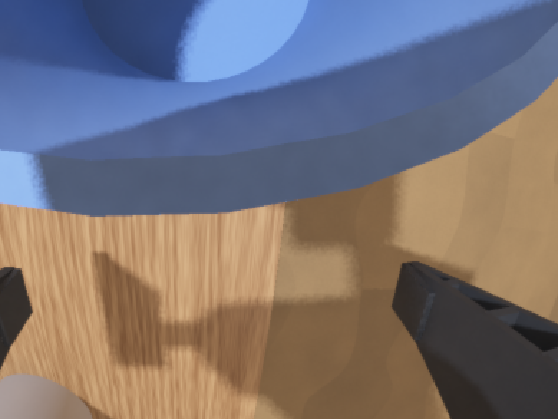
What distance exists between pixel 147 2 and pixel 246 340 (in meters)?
0.14

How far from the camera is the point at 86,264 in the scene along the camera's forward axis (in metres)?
0.13

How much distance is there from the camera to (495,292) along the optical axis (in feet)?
0.58

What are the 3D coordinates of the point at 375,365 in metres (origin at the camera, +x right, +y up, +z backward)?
(0.051, -0.078, -0.179)

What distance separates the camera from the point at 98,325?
0.463 ft

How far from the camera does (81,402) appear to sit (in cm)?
15.4

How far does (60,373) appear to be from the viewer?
0.15 m

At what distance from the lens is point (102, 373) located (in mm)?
151

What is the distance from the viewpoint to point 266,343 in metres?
0.16

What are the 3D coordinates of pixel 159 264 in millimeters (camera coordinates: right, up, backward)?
(-44, -21, -136)

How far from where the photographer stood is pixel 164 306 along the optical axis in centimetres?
14.3

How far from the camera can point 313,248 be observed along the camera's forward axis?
0.15 m

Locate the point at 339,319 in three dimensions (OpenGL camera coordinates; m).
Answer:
(0.028, -0.048, -0.162)
